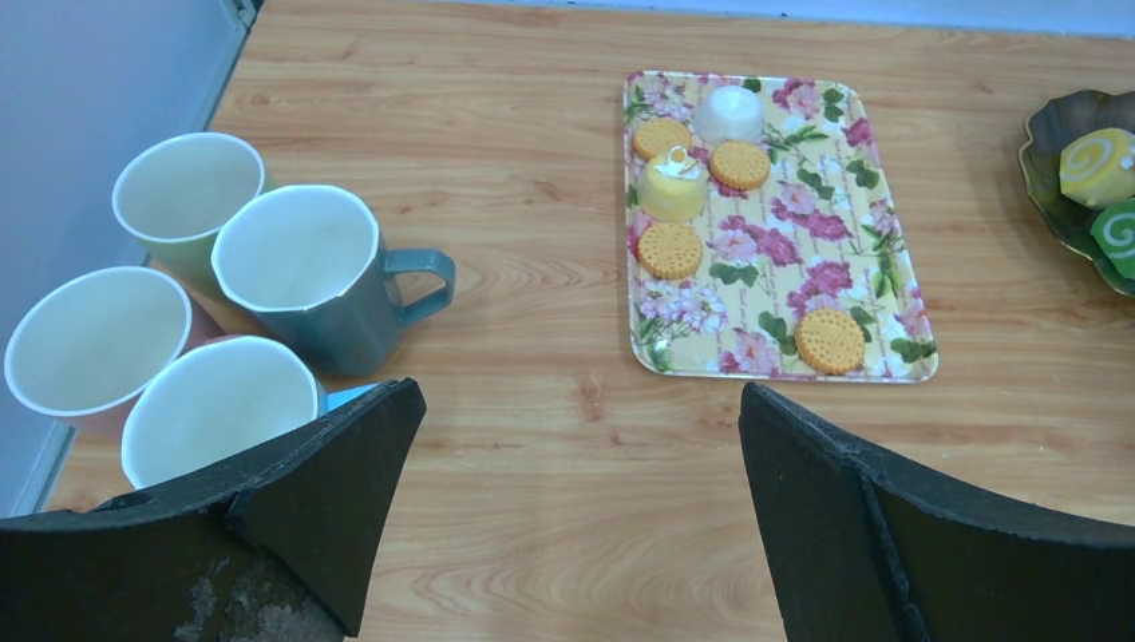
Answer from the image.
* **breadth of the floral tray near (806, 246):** 214 mm.
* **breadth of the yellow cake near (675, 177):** 55 mm.
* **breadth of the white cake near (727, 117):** 55 mm.
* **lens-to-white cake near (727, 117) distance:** 475 mm.
